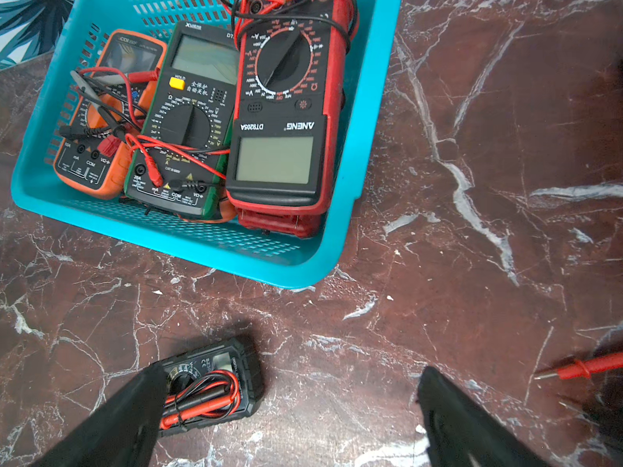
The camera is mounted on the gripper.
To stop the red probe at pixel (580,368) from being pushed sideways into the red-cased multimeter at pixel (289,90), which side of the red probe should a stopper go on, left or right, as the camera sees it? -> Left
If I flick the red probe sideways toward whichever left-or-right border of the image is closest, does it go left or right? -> Right
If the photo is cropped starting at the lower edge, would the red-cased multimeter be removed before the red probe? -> No
